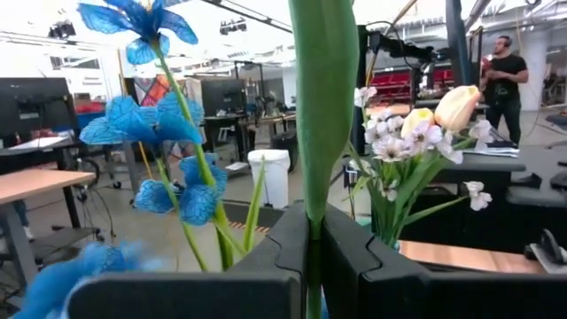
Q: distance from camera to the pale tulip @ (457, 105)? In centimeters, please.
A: 29.5 cm.
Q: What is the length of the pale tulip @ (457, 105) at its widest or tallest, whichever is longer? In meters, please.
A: 0.048 m.
